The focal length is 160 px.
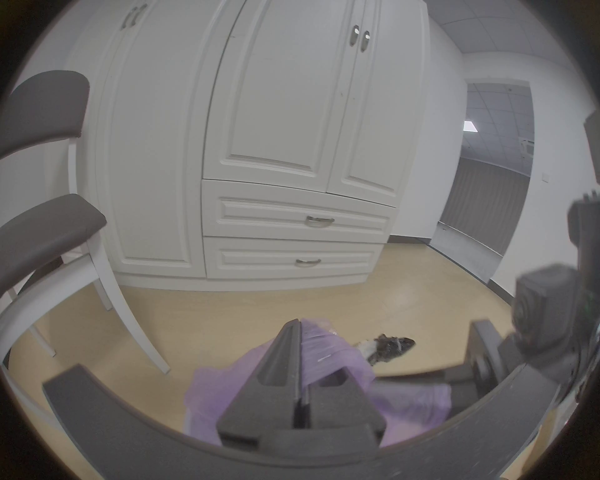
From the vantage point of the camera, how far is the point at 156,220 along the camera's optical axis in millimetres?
412

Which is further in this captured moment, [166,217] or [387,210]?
[387,210]

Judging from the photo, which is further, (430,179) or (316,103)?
(430,179)

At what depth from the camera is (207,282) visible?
1.890 ft

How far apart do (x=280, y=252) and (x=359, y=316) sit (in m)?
0.438

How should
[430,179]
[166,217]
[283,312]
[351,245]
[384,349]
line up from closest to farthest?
[384,349], [166,217], [283,312], [351,245], [430,179]

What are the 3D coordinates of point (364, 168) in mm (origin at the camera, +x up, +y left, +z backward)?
(265, -241, -543)

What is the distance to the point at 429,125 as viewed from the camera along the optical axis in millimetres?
1088

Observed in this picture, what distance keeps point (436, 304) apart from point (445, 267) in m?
0.843

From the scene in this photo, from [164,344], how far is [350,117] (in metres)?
0.937

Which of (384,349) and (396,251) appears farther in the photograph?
(396,251)

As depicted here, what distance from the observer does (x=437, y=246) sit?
194.3 cm

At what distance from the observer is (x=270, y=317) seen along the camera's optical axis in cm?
56.1

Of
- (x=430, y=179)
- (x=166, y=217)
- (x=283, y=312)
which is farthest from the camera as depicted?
(x=430, y=179)

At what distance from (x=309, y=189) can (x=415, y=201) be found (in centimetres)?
153.8

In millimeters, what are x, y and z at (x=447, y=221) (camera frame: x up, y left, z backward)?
(699, -5285, -4502)

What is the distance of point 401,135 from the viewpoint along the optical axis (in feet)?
1.685

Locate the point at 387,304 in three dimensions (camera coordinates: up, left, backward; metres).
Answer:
(-0.325, -0.445, -0.729)

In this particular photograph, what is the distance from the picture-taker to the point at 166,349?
341mm

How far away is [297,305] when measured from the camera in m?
0.646

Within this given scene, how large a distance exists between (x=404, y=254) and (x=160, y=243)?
5.819 feet

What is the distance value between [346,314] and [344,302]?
0.237ft

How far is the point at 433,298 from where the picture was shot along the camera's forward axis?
0.809 metres
